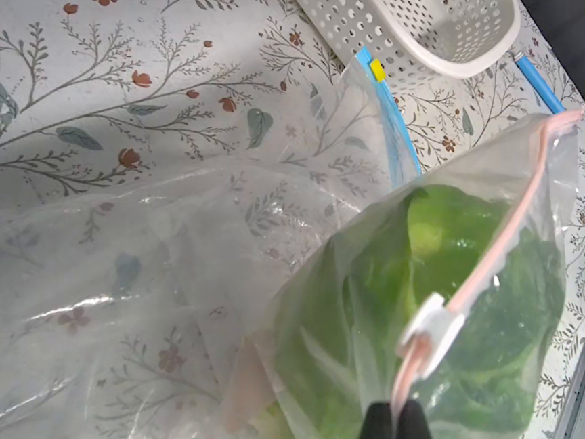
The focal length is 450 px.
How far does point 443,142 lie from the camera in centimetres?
43.5

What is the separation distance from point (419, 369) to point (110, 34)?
0.29 metres

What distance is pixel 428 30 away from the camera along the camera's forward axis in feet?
1.56

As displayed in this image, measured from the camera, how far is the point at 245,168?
1.069ft

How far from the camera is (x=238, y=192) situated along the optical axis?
1.040 feet

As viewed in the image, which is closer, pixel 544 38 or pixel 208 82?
pixel 208 82

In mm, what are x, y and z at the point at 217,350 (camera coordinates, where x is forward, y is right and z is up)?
(282, -39, -68)

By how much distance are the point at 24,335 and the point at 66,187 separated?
0.232 feet

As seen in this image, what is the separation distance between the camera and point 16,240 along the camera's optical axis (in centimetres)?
25.7

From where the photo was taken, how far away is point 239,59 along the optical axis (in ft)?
1.15

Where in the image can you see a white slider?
(431,329)

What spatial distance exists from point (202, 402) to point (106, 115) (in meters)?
0.16

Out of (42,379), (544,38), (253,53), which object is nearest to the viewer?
(42,379)

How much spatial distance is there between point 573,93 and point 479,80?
24.6cm

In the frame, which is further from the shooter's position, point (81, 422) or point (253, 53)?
point (253, 53)

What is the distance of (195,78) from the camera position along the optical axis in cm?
32.9

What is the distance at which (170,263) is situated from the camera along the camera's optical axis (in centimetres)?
28.5

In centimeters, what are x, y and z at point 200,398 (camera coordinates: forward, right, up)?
(27.2, -4.5, -8.8)
